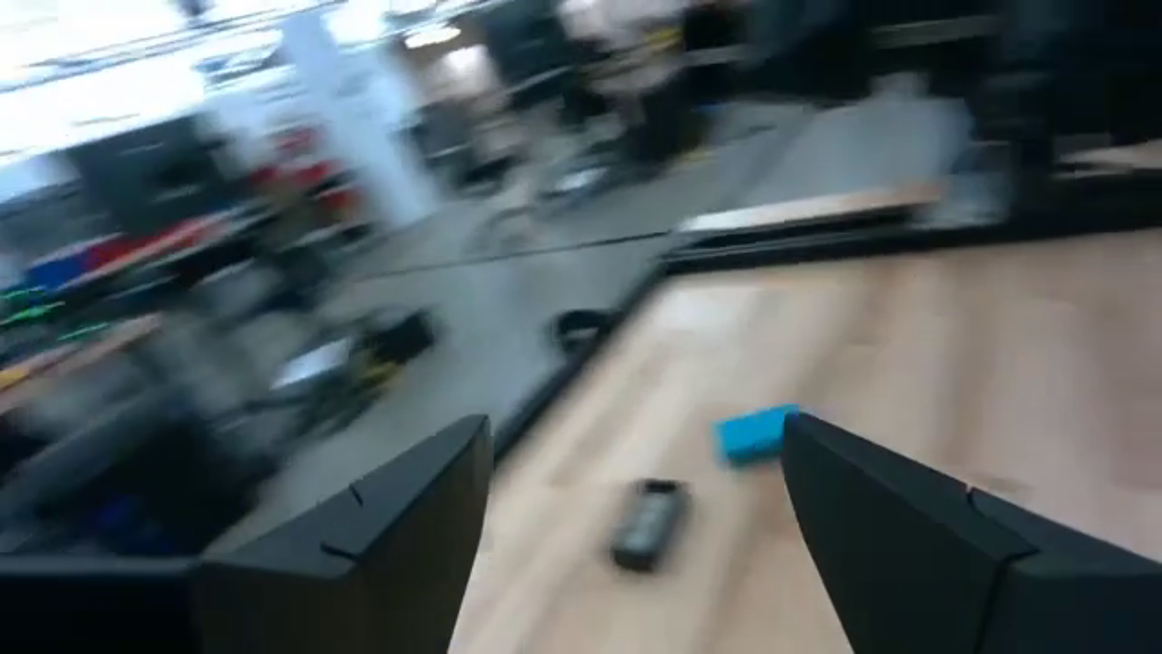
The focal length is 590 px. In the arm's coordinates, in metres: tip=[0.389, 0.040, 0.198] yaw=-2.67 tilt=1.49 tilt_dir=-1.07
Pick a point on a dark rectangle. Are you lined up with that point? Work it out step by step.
Dark rectangle: at (645, 520)
Spot straight below the gripper: below the image
Offset right in the image ≈ -0.048 m
Offset up in the image ≈ 0.196 m
Image right, in the arm's axes = (cos(yaw), sin(yaw)) = (cos(-2.67), sin(-2.67)) = (-0.891, -0.454)
Image up, in the arm's axes = (-sin(yaw), cos(yaw)) = (0.454, -0.891)
Move = offset right × image right + offset up × image up = -0.048 × (-0.891, -0.454) + 0.196 × (0.454, -0.891) = (0.132, -0.153) m
Goal = tip + move = (0.389, 0.040) + (0.132, -0.153) = (0.521, -0.113) m
Length of the move = √(0.132² + (-0.153)²) = 0.202 m
Lined up (within 0.02 m)? 0.202 ≥ 0.02, so no
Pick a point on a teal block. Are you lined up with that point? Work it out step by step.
Teal block: at (754, 433)
Spot straight below the gripper: below the image
Offset right in the image ≈ 0.036 m
Offset up in the image ≈ 0.242 m
Image right, in the arm's axes = (cos(yaw), sin(yaw)) = (cos(-2.67), sin(-2.67)) = (-0.891, -0.454)
Image up, in the arm's axes = (-sin(yaw), cos(yaw)) = (0.454, -0.891)
Move = offset right × image right + offset up × image up = 0.036 × (-0.891, -0.454) + 0.242 × (0.454, -0.891) = (0.078, -0.232) m
Goal = tip + move = (0.389, 0.040) + (0.078, -0.232) = (0.467, -0.192) m
Length of the move = √(0.078² + (-0.232)²) = 0.245 m
Lined up (within 0.02 m)? 0.245 ≥ 0.02, so no
